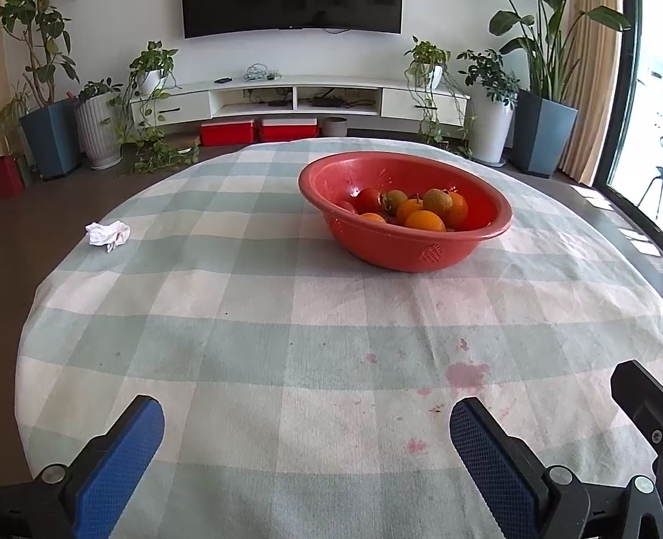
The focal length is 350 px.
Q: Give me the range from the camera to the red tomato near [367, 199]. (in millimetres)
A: Estimated at 351mm.
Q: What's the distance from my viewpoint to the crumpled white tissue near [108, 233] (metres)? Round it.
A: About 0.29m from the camera.
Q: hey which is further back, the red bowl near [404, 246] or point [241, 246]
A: My answer is point [241, 246].
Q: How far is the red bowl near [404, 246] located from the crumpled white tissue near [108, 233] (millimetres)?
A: Approximately 277mm.
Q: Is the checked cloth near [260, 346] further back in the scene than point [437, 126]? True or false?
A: False
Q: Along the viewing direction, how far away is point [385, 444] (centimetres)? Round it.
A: 17cm from the camera.
